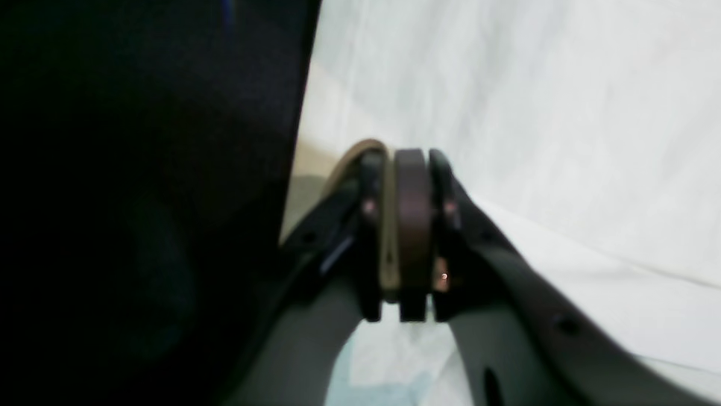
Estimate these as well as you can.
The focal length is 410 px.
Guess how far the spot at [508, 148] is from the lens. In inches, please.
Estimated at 7.0 in.
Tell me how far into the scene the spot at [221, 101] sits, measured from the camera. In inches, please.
Estimated at 6.6 in.
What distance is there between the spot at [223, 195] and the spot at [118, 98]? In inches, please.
2.1 in or so.
